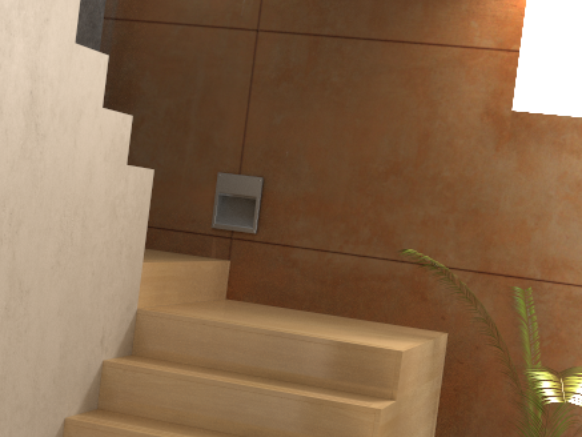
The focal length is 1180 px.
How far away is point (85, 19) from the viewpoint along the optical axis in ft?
18.2

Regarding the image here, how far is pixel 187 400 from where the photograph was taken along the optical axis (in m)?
4.21

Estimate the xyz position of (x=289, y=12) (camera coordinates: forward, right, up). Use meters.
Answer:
(5.45, -0.01, 0.95)

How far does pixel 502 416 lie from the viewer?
5.12 metres

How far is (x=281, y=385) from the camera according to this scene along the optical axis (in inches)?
167

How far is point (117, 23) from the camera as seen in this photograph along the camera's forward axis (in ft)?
18.7

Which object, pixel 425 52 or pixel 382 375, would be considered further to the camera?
pixel 425 52

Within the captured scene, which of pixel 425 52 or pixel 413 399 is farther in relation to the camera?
pixel 425 52

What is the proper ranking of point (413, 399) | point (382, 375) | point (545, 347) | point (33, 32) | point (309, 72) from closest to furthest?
point (33, 32) < point (382, 375) < point (413, 399) < point (545, 347) < point (309, 72)

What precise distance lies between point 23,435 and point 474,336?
85.2 inches

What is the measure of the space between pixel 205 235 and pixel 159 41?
95 centimetres

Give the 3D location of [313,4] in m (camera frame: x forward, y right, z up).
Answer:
(5.42, 0.10, 0.98)

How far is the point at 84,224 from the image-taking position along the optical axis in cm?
404

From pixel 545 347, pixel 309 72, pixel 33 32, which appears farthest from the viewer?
pixel 309 72

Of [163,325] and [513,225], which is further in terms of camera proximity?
[513,225]

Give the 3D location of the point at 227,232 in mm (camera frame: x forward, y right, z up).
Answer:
(5512, -299, -66)

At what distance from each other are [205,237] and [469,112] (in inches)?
53.1

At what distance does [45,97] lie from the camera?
3.68 m

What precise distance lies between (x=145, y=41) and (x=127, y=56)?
0.12 metres

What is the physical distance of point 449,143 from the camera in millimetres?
5220

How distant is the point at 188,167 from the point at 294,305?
83 cm

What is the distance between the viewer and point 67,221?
3.92 m

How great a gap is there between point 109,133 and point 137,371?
863mm
